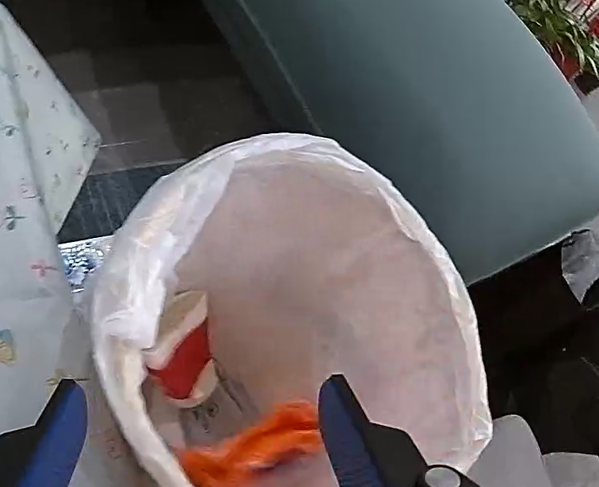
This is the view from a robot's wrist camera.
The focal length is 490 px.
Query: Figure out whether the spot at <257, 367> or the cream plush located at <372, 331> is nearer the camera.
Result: Can't see any cream plush
Query: What is the depth value of the spot at <54, 262>, in centimetres? Number only.
Result: 23.7
Query: Give a pixel on a red paper cup, and its distance along the optical axis in centimetres.
Result: <187, 357>, 40.8 centimetres
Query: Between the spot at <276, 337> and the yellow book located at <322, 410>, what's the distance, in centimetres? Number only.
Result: No yellow book in view
